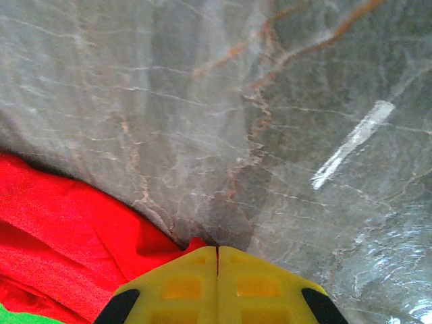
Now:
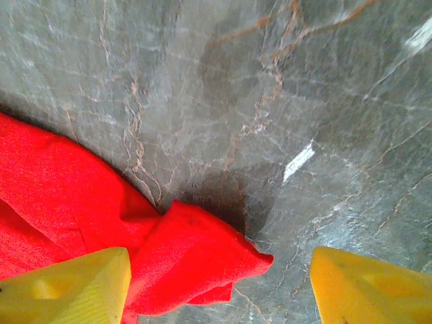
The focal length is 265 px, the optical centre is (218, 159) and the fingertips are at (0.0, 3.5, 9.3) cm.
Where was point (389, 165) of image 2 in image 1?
[415, 196]
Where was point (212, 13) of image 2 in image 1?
[181, 49]
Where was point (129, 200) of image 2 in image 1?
[143, 232]
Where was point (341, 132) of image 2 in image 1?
[348, 162]
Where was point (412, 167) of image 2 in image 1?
out of view
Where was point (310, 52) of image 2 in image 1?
[295, 78]
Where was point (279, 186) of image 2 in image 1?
[288, 217]
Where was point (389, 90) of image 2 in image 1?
[401, 113]
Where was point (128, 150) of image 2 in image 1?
[133, 183]
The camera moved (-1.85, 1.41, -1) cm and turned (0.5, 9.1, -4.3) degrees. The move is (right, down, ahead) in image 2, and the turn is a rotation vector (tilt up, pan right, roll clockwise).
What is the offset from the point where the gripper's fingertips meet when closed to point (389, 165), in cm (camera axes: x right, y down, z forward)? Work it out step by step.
Same point in image 1: (415, 196)
Lens distortion: small
With the camera's turn undone = (415, 196) rotated by (-0.5, -9.1, 4.3) degrees = (353, 207)
Disparity in y = 207 - 165 = 42 px
Pixels from centre = 207 - 159 = 48 px
Depth = (focal length * move down - pixels from centre * move ahead) / disparity = (265 * 1.41 - 48 * (-1)) / 42 = (373.65 - (-48)) / 42 = 421.65 / 42 = 10.0 cm
Right of the camera = (x - centre x) * depth / focal length = (389 - 218) * 10.0 / 265 = 6.5 cm
Down from the camera = (y - centre y) * depth / focal length = (165 - 159) * 10.0 / 265 = 0.2 cm
From the fingertips = (right, down, depth) - fingertips = (6.5, 0.2, 10.0) - (0.0, 3.5, 9.3) = (6.5, -3.3, 0.7) cm
Would the fingertips close on that exact spot? no
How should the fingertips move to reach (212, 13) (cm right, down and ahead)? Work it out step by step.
Same point in image 1: (181, 49)
Lens distortion: small
With the camera's turn undone = (181, 49) rotated by (-0.5, -9.1, 4.3) degrees = (146, 44)
Disparity in x = 146 - 212 = -66 px
Pixels from centre = 146 - 218 = -72 px
Depth = (focal length * move right - pixels from centre * move ahead) / disparity = (265 * (-1.85) - (-72) * (-1)) / (-66) = (-490.25 - 72) / (-66) = -562.25 / (-66) = 8.5 cm
Right of the camera = (x - centre x) * depth / focal length = (212 - 218) * 8.5 / 265 = -0.2 cm
Down from the camera = (y - centre y) * depth / focal length = (13 - 159) * 8.5 / 265 = -4.7 cm
From the fingertips = (right, down, depth) - fingertips = (-0.2, -4.7, 8.5) - (0.0, 3.5, 9.3) = (-0.2, -8.2, -0.8) cm
Would the fingertips close on that exact spot? no
